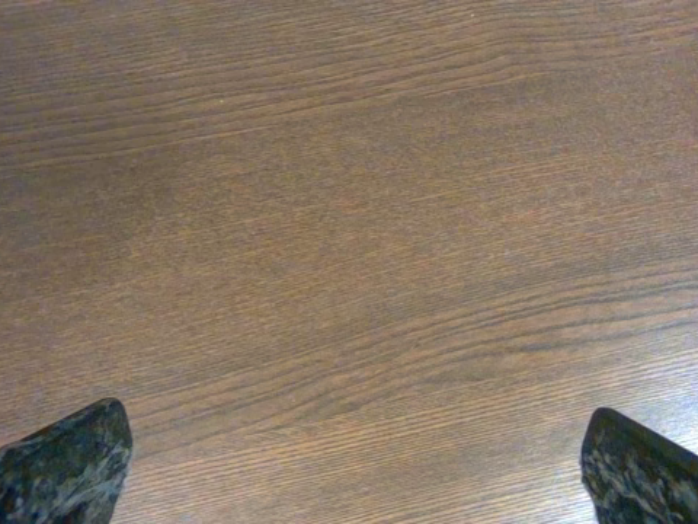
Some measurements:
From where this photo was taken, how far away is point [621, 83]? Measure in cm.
28.7 cm.
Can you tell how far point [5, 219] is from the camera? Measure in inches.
10.8 in.
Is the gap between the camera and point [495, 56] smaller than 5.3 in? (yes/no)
No.
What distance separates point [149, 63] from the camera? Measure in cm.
28.8 cm.
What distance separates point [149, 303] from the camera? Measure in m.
0.268 m.
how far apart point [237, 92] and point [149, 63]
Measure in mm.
57 mm.
